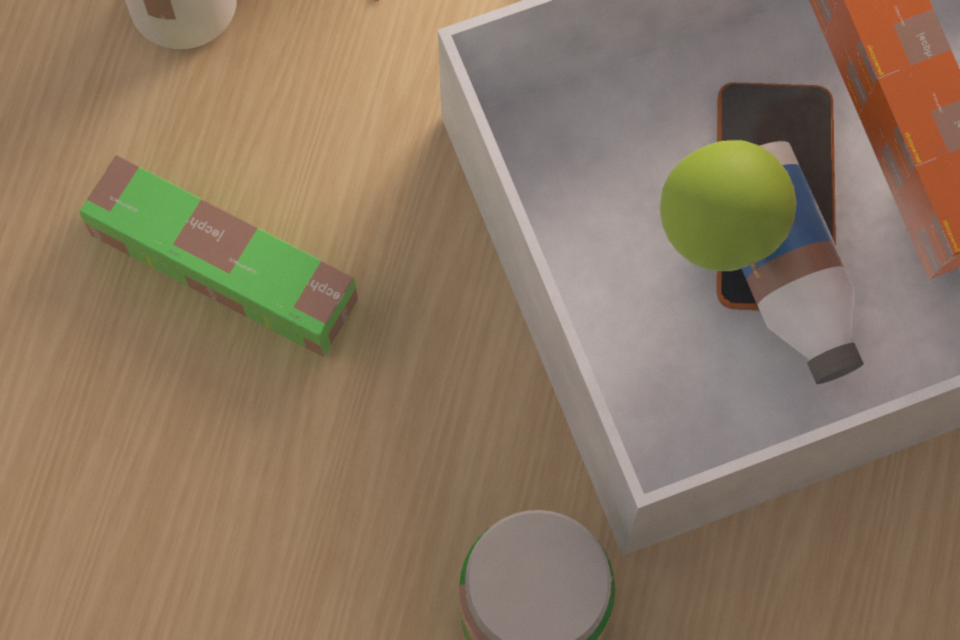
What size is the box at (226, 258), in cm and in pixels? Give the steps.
Real span ~ 17.0 cm
Edge pixels: (94, 189), (345, 320)
Span in the image = sqrt((345 - 94)**2 + (320 - 189)**2) = 283 px
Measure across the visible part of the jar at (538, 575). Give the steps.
Real span ~ 8.2 cm
Edge pixels: (460, 575), (613, 575)
Span in the image = 613 - 460 = 153 px
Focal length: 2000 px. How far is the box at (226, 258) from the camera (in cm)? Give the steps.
Distance from the camera = focal length * real span / span in the image = 2000 * 17.0 / 283 = 120.1 cm
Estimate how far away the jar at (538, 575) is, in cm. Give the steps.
Distance from the camera = focal length * real span / span in the image = 2000 * 8.2 / 153 = 107.2 cm
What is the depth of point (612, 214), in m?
1.23
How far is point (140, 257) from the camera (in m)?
1.22
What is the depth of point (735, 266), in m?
1.12
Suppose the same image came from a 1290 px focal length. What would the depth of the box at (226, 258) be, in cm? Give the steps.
Distance from the camera = focal length * real span / span in the image = 1290 * 17.0 / 283 = 77.5 cm
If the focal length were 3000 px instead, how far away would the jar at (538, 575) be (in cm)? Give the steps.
Distance from the camera = focal length * real span / span in the image = 3000 * 8.2 / 153 = 160.8 cm
